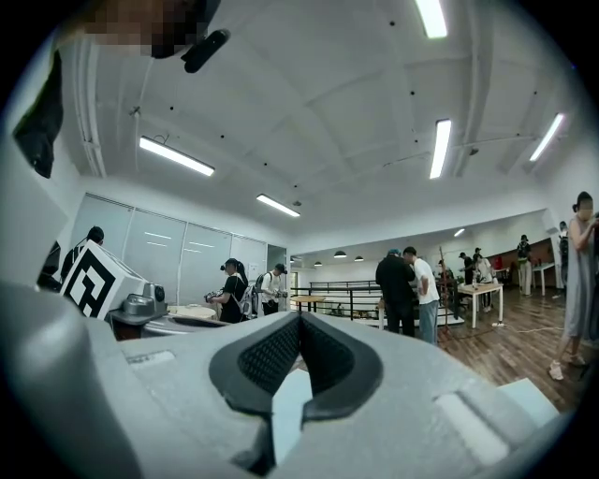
lens-to-pixel column 398, row 303 distance: 5.6 feet.
pixel column 384, row 209 depth: 10.8 feet.
pixel column 258, row 240 → pixel column 199, row 240 length: 5.0 feet.
distance from camera to pixel column 227, row 123: 6.0 feet.
pixel column 223, row 246 distance from viewpoint: 9.7 feet.
pixel column 199, row 240 depth from viewpoint: 8.3 feet.
further back: pixel column 401, row 135 or pixel column 258, row 240: Pixel column 258, row 240.
